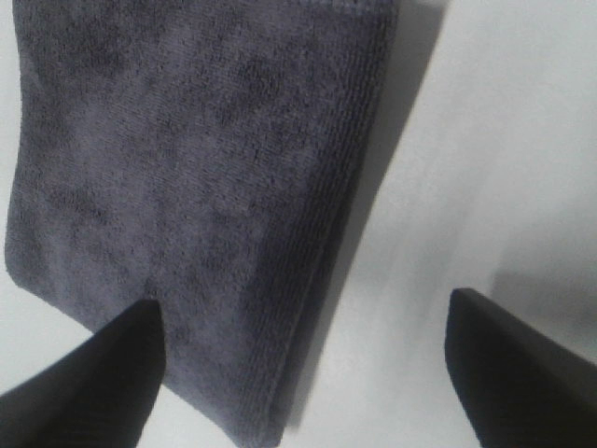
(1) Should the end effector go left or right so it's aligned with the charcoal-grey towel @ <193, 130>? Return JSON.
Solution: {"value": "left"}
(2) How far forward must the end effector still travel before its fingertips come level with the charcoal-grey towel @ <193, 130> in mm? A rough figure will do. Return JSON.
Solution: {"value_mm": 67}
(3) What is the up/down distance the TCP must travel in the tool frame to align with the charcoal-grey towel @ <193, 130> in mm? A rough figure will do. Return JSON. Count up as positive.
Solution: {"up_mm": 38}
